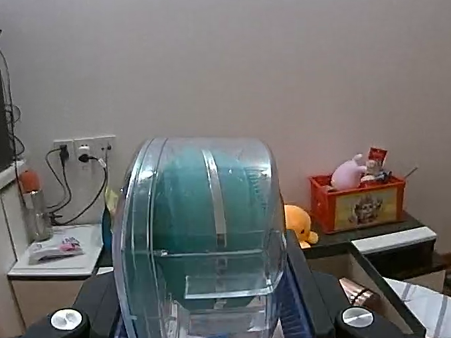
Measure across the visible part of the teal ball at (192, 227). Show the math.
True size ≈ 2.4 cm
Edge pixels: (151, 224), (265, 235)
Size in the image = √((265 - 151)² + (235 - 224)²) = 115 px
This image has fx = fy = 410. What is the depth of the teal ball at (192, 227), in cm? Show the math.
Depth = focal length × true size / size in the image = 410 × 2.4 / 115 = 8.6 cm
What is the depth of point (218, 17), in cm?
146.5
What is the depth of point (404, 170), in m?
1.605
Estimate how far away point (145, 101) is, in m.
1.492
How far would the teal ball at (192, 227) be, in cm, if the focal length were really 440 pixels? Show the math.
Depth = focal length × true size / size in the image = 440 × 2.4 / 115 = 9.2 cm
